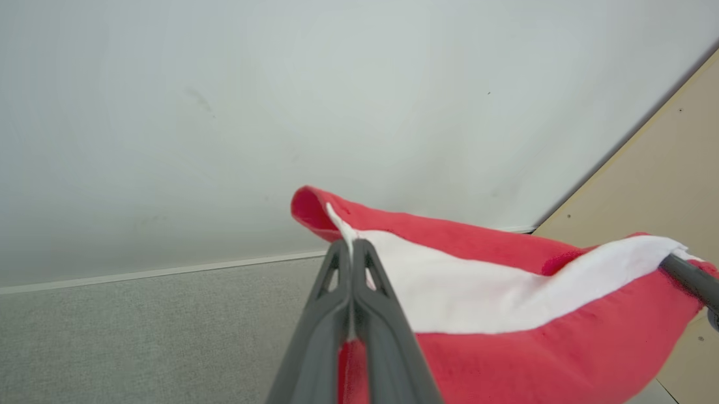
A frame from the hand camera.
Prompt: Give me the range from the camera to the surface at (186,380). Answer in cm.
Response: about 23.4cm

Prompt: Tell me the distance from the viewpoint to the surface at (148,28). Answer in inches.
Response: about 12.0in

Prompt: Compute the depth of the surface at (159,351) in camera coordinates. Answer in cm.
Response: about 24.4cm

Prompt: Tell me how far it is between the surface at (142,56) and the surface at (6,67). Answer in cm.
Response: about 12.1cm

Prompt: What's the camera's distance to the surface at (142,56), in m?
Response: about 0.319m

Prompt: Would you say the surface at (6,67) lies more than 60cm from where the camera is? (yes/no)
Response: no

